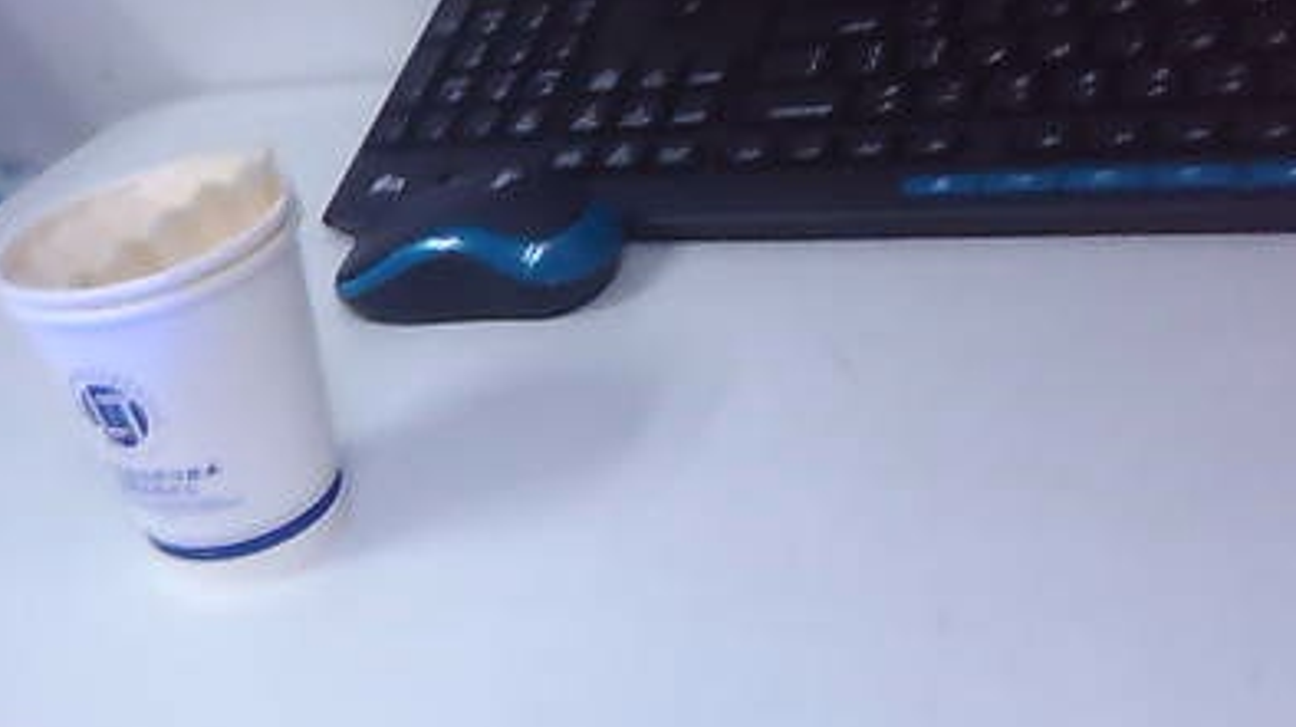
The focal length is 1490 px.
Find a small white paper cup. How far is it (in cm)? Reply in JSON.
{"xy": [172, 373], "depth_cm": 34.5}
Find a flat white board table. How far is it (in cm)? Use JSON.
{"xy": [939, 633], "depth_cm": 31.8}
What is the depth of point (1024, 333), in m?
0.404
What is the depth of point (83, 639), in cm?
39.3
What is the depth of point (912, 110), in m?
0.468
